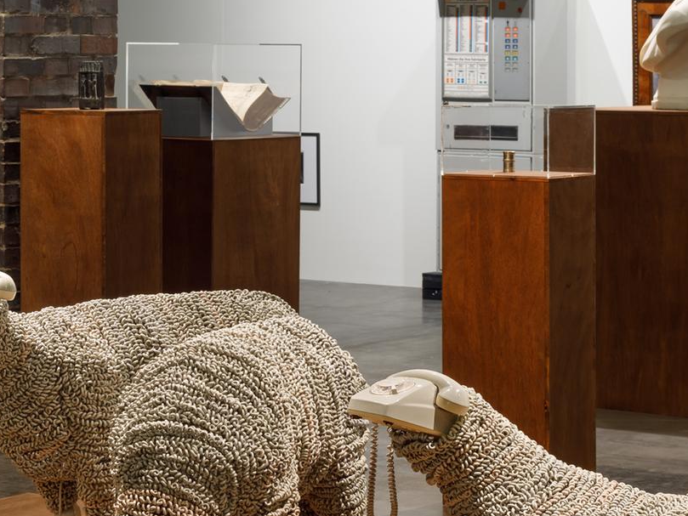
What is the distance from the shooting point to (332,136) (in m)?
11.2

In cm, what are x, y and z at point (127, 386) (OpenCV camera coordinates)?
(-41, 25, 352)

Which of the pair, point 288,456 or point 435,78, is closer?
point 288,456

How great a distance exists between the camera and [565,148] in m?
5.50

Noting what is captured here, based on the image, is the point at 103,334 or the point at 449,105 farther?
the point at 449,105

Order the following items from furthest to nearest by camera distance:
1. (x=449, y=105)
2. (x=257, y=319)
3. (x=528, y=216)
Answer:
(x=449, y=105) → (x=528, y=216) → (x=257, y=319)

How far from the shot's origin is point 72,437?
12.2 ft

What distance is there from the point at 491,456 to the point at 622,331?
12.0 feet

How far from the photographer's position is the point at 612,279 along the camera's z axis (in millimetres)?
6914

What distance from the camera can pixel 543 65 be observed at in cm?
1011

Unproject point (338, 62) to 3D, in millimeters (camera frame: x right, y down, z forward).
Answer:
(-36, -1175, 11108)

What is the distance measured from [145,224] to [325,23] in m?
5.15

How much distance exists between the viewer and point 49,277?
6145 mm

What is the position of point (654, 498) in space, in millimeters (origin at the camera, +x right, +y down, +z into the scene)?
(574, 445, 3407)

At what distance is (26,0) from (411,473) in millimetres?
2198

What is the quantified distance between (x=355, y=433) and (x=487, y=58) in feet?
22.2

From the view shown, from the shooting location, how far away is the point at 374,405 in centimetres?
327

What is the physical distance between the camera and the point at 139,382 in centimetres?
320

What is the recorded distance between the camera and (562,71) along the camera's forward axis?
10.2m

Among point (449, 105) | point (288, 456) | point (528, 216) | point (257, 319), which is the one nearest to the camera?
point (288, 456)

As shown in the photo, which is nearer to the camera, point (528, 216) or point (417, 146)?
point (528, 216)

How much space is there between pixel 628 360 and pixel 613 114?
0.92 m

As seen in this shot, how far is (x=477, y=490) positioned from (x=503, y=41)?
7019mm
